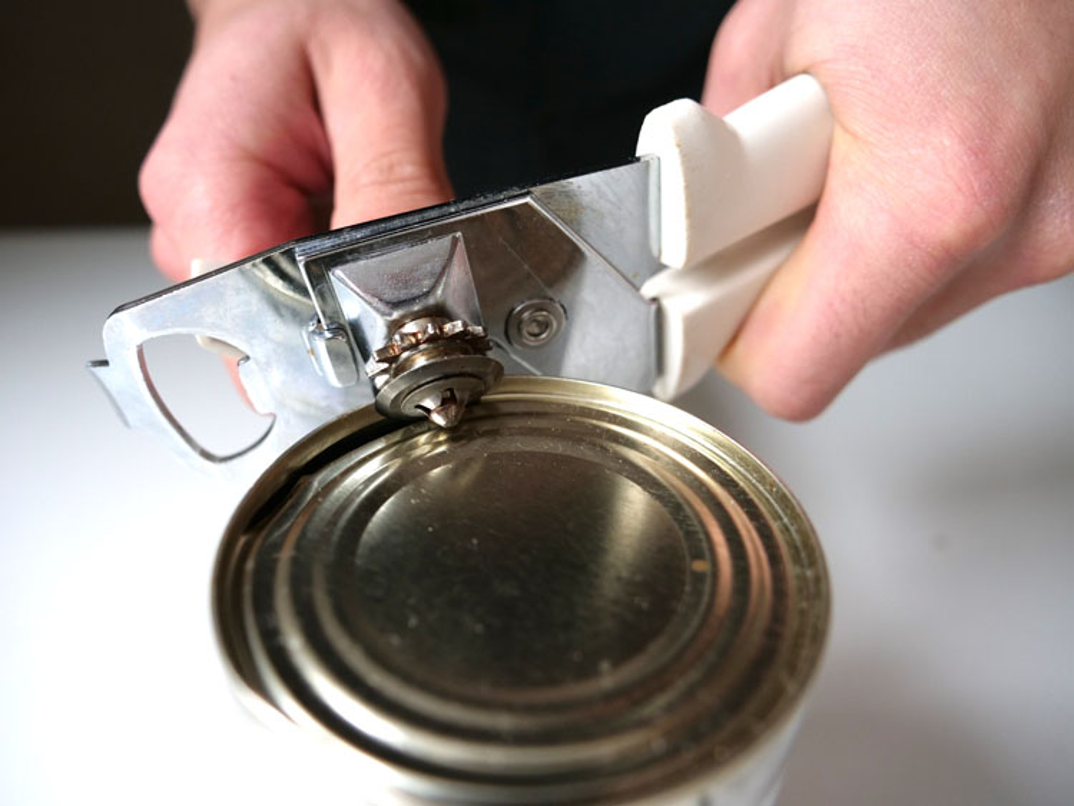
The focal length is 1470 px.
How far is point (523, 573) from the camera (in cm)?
16.7
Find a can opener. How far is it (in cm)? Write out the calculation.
Location: (501, 287)
Edge pixels: (112, 395), (822, 183)
Size in the image = sqrt((822 - 112)^2 + (395 - 183)^2) = 741 px
Real size ≈ 9.8 cm
Distance from the camera = focal length * real size / size in the image = 1470 * 9.8 / 741 = 19.4 cm
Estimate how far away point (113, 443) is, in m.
0.28
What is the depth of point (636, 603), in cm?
16.5
